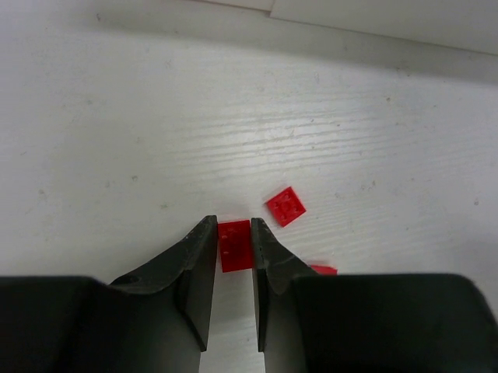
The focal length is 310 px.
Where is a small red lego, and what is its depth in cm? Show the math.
Position in the image: (285, 207)
Endpoints: (277, 194), (294, 219)
Size in the image = sqrt((294 - 277)^2 + (219 - 194)^2) = 30 px
Actual size: about 1.6 cm
Distance from the camera = focal length * actual size / size in the image = 310 * 1.6 / 30 = 16.5 cm
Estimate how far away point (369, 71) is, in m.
0.18
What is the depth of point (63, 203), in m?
0.15
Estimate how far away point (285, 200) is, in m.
0.16
